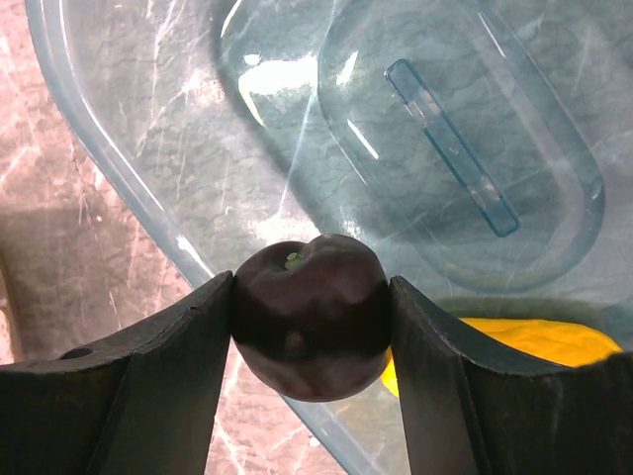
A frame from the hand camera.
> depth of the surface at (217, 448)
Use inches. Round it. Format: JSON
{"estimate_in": 14}
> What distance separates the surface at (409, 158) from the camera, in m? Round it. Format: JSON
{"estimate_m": 0.21}
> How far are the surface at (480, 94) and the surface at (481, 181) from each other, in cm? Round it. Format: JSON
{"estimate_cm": 4}
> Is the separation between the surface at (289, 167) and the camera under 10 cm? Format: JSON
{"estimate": false}
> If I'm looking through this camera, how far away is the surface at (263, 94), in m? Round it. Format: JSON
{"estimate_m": 0.23}
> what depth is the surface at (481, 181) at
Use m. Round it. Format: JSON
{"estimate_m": 0.21}
